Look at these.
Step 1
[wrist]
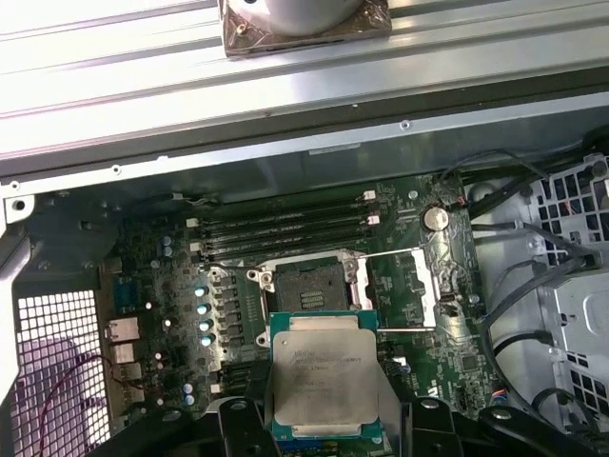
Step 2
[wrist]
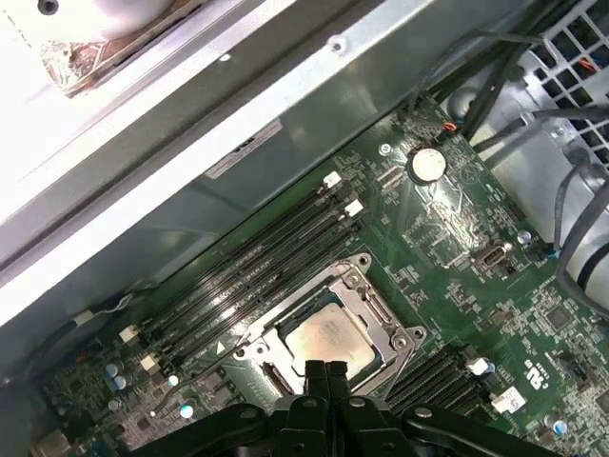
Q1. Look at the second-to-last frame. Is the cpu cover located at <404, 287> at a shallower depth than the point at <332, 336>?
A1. no

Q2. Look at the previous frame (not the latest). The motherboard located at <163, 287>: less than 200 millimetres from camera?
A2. no

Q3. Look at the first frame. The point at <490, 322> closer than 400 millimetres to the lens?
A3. yes

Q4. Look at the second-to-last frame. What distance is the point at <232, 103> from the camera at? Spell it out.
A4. three hundred fifty-six millimetres

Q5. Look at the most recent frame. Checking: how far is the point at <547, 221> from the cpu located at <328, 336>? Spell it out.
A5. one hundred sixty millimetres

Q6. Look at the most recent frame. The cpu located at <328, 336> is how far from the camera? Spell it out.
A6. two hundred twenty-two millimetres

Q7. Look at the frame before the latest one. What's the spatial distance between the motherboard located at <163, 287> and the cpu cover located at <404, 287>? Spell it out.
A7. two hundred five millimetres

